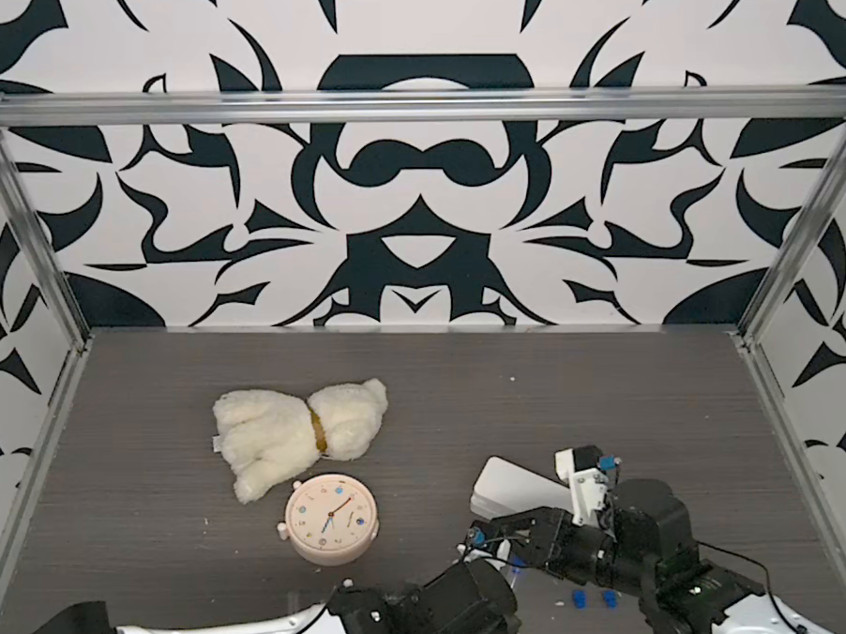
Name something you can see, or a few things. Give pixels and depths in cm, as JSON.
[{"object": "cream plush dog toy", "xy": [264, 437], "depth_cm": 96.4}, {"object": "pink round alarm clock", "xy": [331, 518], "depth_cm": 96.7}]
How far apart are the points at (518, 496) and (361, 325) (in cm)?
45.4
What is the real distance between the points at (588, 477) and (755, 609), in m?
0.22
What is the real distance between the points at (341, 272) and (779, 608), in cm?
81.3
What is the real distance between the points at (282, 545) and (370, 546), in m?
0.12
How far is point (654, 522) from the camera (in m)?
0.64
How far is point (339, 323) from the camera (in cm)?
126.4
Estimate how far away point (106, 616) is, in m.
0.46
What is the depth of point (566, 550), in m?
0.74
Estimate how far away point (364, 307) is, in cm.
124.8
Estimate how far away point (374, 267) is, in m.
1.18
